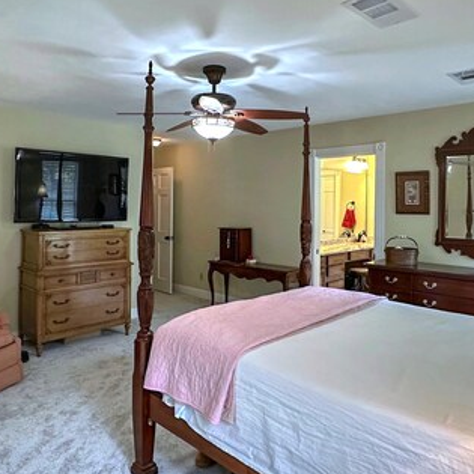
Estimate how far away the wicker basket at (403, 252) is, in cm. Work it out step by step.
Endpoints: (383, 251), (419, 251)
Real size ≈ 34.6 cm
Size in the image = 419 - 383 = 36 px
Focal length ≈ 450 px
Depth = focal length × real size / size in the image = 450 × 34.6 / 36 = 432.5 cm
